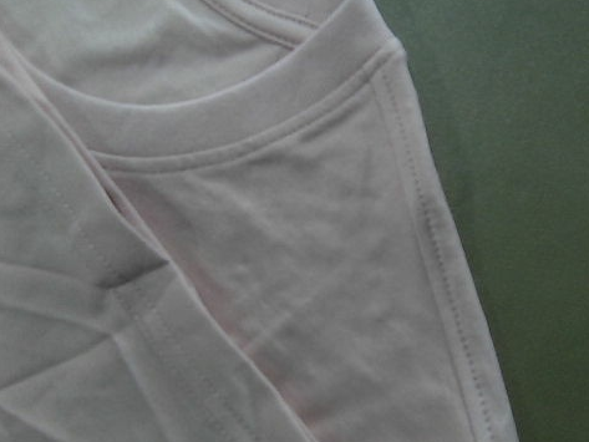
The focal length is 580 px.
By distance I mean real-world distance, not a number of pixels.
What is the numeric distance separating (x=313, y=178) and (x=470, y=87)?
0.051 m

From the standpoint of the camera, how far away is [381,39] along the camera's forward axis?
16.3cm

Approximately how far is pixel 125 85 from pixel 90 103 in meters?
0.012

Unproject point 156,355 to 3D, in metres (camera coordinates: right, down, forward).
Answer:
(-0.040, 0.039, 0.171)

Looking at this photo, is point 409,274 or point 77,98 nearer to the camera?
point 409,274

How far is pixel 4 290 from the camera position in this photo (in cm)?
18.3

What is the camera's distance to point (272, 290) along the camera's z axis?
166 millimetres

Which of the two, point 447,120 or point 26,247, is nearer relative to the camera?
point 447,120

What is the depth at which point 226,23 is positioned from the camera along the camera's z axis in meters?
0.175

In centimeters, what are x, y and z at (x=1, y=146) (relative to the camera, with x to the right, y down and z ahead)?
(-9.0, -2.3, 18.5)

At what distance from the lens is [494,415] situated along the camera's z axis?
0.496ft

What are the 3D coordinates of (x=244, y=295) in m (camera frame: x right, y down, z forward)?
(-0.014, 0.022, 0.168)

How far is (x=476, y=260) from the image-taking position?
0.156 metres

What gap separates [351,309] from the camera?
161 mm

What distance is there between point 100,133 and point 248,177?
4.9cm

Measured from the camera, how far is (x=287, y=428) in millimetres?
162

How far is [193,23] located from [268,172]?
0.052 meters

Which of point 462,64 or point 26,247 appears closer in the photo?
point 462,64

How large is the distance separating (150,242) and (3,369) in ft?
0.198

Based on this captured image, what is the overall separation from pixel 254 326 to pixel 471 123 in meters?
0.084

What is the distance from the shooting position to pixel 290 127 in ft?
0.551
